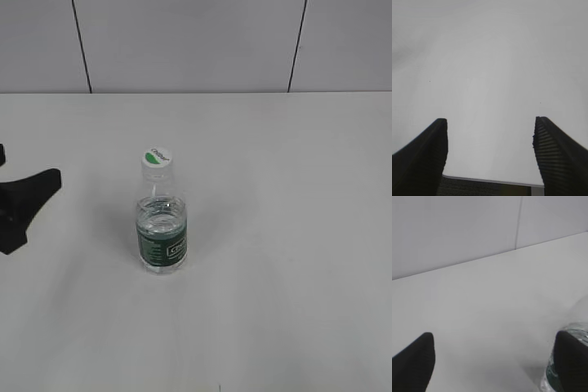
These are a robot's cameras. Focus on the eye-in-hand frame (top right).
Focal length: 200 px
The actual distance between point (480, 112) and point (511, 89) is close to 86 mm.
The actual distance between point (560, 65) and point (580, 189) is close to 431 mm.
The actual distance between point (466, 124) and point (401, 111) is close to 131 mm.
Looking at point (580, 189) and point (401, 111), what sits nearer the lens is point (580, 189).
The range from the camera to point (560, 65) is 461 mm.
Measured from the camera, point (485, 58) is 476 mm away.
